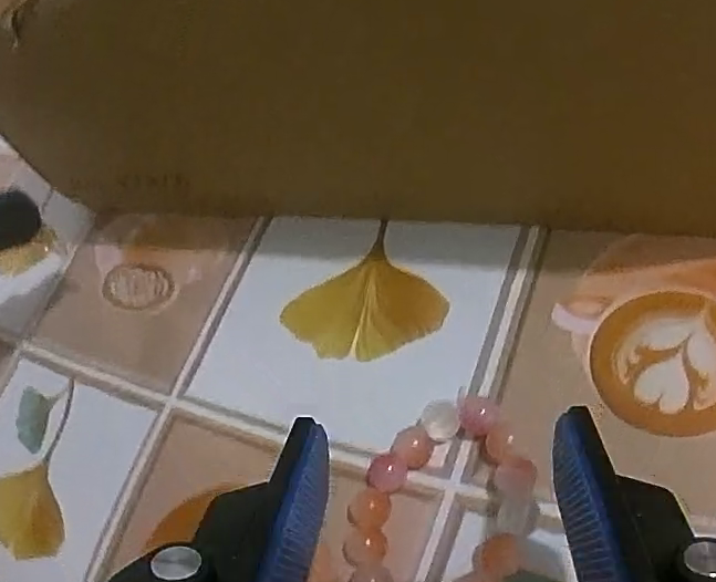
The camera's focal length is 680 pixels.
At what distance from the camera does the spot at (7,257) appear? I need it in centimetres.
30.4
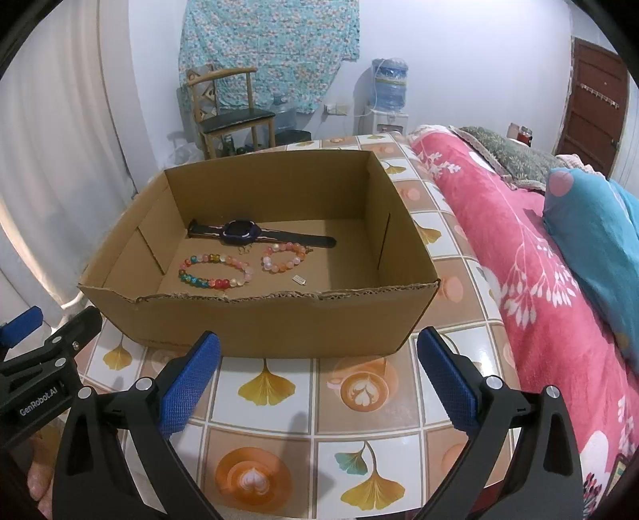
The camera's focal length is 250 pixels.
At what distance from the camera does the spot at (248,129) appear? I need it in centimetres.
162.9
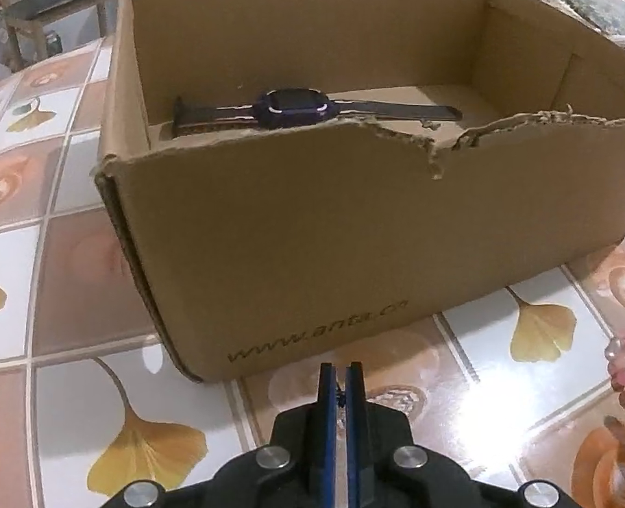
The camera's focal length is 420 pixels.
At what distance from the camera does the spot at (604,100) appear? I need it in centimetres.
23.0
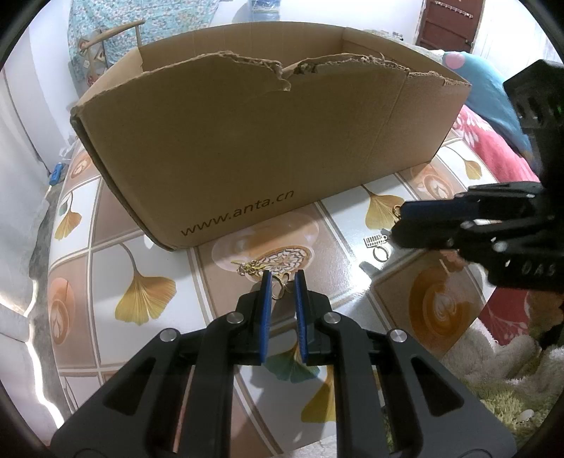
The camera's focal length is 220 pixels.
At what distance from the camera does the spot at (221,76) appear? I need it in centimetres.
5.9
